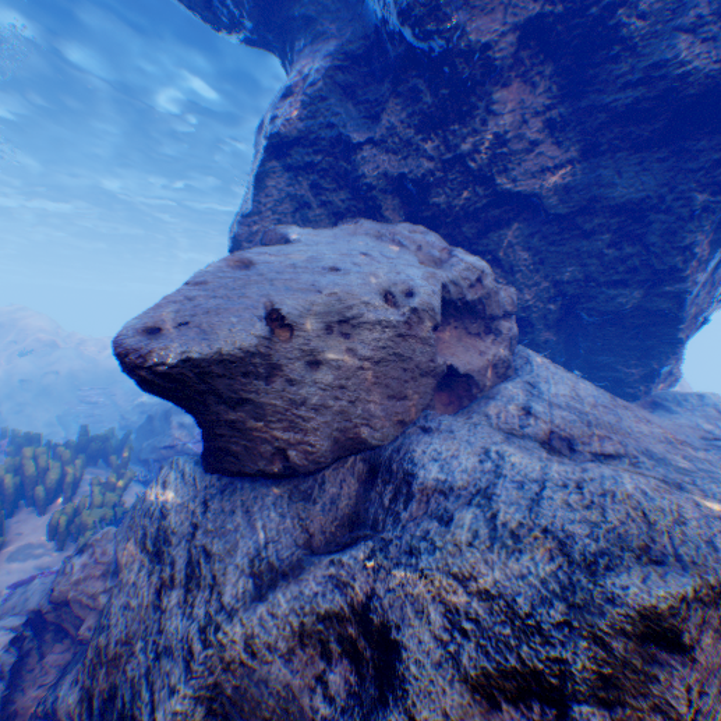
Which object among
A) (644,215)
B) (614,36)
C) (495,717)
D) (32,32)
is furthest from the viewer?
(32,32)

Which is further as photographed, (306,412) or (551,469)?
(306,412)

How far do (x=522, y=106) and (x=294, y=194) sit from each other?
2.77 m

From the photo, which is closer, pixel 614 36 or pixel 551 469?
pixel 551 469

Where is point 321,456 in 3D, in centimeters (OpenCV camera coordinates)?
(-27, 67, 318)

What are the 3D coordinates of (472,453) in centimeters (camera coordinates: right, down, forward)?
(74, 61, 294)

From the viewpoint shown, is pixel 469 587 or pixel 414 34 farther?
pixel 414 34

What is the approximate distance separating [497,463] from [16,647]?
14.2 ft

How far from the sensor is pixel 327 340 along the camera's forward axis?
3.29m

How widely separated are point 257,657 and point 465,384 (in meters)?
3.01

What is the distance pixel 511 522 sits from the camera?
7.47ft

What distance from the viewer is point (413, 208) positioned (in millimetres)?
5183

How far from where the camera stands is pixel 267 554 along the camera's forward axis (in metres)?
2.71

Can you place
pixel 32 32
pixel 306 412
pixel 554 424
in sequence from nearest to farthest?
pixel 306 412 < pixel 554 424 < pixel 32 32

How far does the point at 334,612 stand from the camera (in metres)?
2.36

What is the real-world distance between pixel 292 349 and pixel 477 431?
1.51 metres

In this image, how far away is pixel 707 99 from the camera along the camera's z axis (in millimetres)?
3986

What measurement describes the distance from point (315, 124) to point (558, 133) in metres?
2.71

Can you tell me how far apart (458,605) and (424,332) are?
213 cm

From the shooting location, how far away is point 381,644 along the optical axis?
219 centimetres

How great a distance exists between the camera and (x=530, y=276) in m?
5.67

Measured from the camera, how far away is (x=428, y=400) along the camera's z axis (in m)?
3.93

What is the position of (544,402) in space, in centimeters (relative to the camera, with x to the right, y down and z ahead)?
(172, 38, 411)
